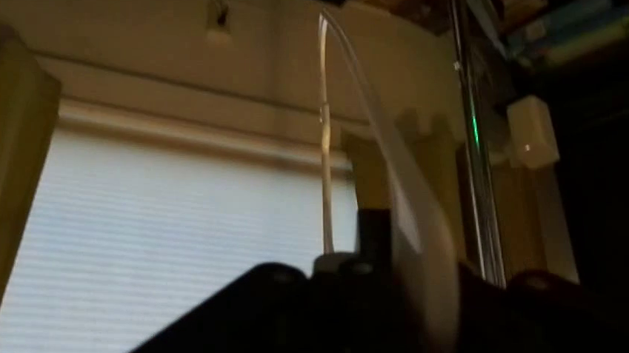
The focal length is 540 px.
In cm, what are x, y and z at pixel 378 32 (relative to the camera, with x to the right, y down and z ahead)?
(24.8, -56.5, 217.1)

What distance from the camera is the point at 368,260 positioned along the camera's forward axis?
13.3 cm

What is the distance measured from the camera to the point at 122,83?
4.993 feet

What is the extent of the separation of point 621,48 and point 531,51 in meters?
0.37

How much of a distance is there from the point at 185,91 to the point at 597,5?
6.107 feet

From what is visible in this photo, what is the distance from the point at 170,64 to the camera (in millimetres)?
1645

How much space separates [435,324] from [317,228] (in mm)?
1433

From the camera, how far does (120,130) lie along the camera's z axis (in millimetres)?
1399

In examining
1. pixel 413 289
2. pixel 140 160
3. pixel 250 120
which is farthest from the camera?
pixel 250 120

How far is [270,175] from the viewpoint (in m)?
1.55

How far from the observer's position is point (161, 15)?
169.7cm

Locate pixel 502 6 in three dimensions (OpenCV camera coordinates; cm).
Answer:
(93.6, -85.1, 280.5)

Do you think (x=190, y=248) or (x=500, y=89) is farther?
(x=500, y=89)

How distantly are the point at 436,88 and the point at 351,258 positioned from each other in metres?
2.13

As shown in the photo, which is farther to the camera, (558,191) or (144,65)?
(558,191)

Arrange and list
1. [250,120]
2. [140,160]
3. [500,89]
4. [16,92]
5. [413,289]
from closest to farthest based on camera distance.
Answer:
[413,289]
[16,92]
[140,160]
[250,120]
[500,89]

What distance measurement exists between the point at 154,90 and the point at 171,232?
46.0 centimetres

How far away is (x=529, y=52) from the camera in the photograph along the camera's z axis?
2629 mm

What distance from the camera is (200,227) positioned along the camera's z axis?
1.39 meters

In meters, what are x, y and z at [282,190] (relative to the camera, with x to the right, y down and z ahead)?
(-0.092, 0.041, 1.547)

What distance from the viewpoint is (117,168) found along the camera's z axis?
135.5 cm

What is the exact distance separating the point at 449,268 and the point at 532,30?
110.10 inches

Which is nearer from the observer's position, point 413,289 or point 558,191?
point 413,289
